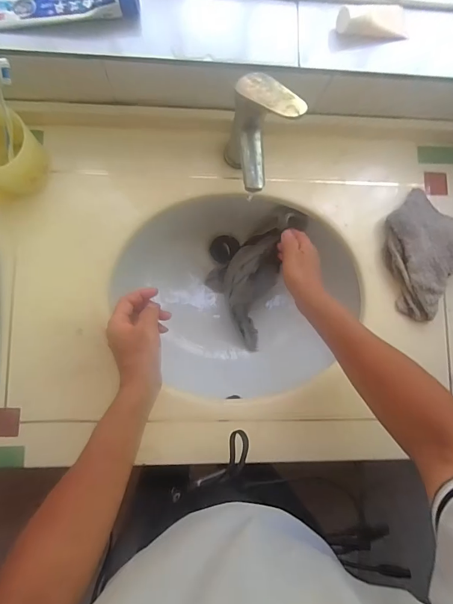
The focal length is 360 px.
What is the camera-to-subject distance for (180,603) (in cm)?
28.9

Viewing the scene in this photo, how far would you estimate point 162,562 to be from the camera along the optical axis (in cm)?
36.2

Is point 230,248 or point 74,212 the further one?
point 230,248

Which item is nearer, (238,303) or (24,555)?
(24,555)

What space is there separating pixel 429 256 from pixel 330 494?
1.189 ft

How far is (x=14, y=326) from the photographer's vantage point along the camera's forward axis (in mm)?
522

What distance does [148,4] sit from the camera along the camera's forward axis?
49.7 centimetres

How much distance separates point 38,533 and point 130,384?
0.16m

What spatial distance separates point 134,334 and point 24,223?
0.27 metres

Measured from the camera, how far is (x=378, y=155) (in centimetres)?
59.3

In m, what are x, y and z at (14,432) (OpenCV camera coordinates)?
(-0.306, 0.187, 0.515)

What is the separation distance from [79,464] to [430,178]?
0.66 meters

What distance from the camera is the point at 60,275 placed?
0.57m

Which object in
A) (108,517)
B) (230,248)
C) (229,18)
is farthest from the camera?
(230,248)

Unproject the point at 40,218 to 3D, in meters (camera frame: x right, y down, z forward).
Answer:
(-0.297, -0.134, 0.551)

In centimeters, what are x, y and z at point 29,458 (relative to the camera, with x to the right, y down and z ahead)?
(-28.1, 22.2, 51.2)

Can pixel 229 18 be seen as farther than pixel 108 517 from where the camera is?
Yes

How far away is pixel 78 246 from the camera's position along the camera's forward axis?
59.0cm

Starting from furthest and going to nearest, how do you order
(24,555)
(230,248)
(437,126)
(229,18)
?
1. (230,248)
2. (437,126)
3. (229,18)
4. (24,555)

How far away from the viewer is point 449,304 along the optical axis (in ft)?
1.92

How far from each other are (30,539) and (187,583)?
6.02 inches

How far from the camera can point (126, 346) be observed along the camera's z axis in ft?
1.44

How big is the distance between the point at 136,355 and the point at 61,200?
31.3cm
